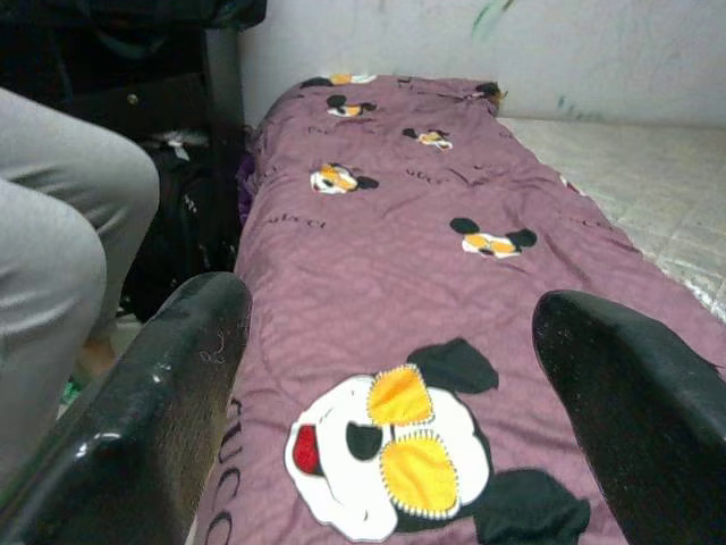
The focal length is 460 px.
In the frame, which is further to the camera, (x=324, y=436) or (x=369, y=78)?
(x=369, y=78)

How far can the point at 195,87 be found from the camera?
0.986m

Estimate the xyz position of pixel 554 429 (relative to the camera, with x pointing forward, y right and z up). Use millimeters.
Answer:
(445, 181, -153)

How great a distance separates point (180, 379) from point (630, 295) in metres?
0.698

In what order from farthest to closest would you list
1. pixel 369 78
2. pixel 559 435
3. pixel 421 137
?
pixel 369 78
pixel 421 137
pixel 559 435

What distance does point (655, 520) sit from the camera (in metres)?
0.064

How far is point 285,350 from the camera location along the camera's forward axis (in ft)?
1.737

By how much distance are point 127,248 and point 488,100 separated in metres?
1.053

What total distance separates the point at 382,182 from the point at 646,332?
2.793 feet

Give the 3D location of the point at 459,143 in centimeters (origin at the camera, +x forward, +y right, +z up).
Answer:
(110.8, 22.5, 30.7)

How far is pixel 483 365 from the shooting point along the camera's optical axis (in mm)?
517

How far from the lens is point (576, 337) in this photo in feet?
0.278

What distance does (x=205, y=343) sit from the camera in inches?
2.94

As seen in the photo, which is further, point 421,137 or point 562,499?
point 421,137

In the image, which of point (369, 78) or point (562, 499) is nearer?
point (562, 499)

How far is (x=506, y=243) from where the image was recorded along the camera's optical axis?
753 millimetres

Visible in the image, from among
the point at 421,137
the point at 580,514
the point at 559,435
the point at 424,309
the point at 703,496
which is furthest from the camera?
the point at 421,137

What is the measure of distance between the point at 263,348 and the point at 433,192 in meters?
0.487

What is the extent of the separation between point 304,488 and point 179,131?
891 millimetres

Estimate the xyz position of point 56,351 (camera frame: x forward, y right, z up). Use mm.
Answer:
(506, -341, -88)

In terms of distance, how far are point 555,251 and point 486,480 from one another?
443 millimetres

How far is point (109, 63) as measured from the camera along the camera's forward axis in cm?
94.3

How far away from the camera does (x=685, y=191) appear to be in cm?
104.8
